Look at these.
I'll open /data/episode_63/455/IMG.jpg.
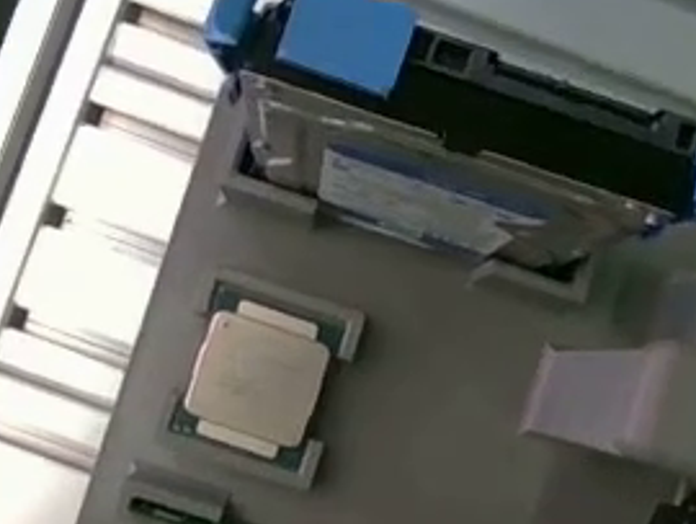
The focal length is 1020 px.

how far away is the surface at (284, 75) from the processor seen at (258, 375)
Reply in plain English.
The surface at (284, 75) lies at a distance from the processor seen at (258, 375) of about 15.1 cm.
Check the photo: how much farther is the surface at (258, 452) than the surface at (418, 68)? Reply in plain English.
Relative to the camera, the surface at (258, 452) is deeper than the surface at (418, 68) by 12.5 cm.
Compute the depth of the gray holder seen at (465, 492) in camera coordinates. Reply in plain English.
The depth of the gray holder seen at (465, 492) is 36.3 cm.
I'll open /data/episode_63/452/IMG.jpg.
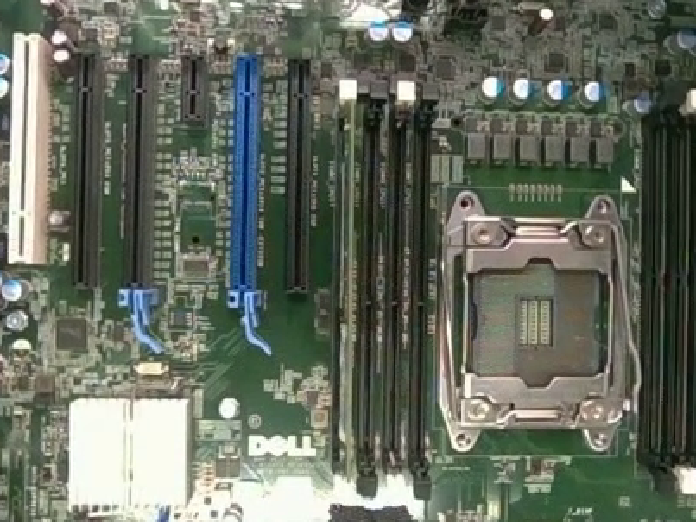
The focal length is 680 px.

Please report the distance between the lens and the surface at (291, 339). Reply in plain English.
Looking through the camera, the surface at (291, 339) is about 27.1 cm away.
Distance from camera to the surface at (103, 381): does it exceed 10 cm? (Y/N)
Y
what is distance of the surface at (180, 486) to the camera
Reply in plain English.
From where the picture was taken, the surface at (180, 486) is about 25.8 cm away.
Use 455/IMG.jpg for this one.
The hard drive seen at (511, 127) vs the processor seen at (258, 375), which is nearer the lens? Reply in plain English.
Checking the hard drive seen at (511, 127) against the processor seen at (258, 375), the one with less depth is the hard drive.
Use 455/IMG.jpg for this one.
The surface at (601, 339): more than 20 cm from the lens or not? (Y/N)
Y
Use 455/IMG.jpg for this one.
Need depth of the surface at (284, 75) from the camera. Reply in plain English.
From where the picture was taken, the surface at (284, 75) is about 22.3 cm away.
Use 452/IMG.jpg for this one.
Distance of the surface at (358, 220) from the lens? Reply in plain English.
The surface at (358, 220) is at a depth of 27.3 cm.
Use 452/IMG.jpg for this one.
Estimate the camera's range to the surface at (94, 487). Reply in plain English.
The depth of the surface at (94, 487) is 25.5 cm.
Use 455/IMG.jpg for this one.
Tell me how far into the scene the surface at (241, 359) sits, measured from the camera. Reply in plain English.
The distance between the camera and the surface at (241, 359) comes out to 35.0 cm.
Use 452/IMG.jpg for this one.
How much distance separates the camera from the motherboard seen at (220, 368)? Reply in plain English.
The distance from the camera to the motherboard seen at (220, 368) is 26.9 cm.
